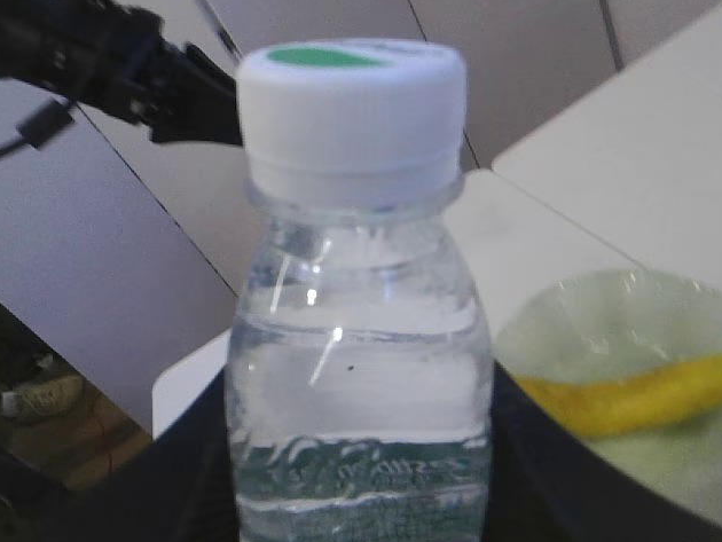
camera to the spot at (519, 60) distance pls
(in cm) 125.5
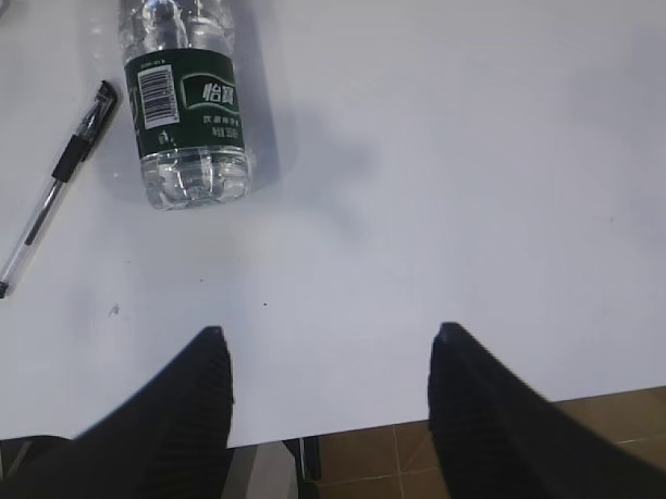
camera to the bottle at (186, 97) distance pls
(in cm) 28.6
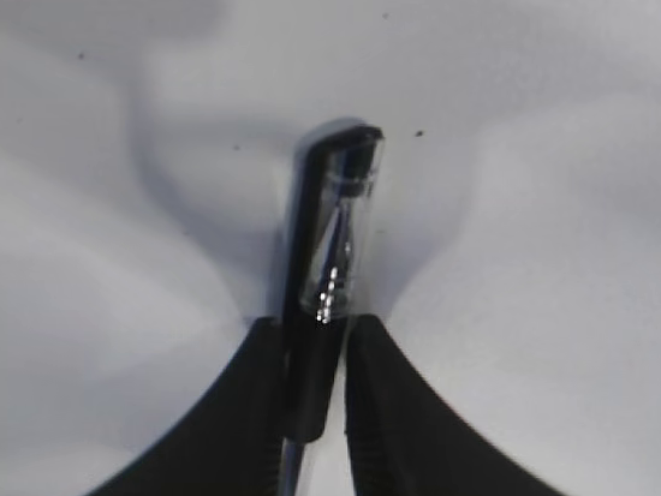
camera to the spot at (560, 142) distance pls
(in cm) 10.5
